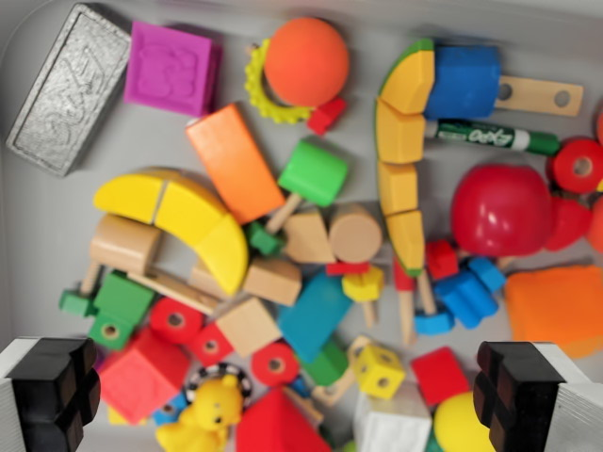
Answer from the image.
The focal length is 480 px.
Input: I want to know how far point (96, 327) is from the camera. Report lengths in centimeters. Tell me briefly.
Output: About 41.8 cm from the camera.
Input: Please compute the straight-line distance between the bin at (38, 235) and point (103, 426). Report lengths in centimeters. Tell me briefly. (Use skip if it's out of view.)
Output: Roughly 20.2 cm in a straight line.
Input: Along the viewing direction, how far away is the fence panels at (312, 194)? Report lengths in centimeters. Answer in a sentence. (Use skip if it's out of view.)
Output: skip
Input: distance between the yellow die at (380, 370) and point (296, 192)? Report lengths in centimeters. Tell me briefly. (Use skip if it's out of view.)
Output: Somewhere around 17.8 cm.
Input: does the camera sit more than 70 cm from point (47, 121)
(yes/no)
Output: no
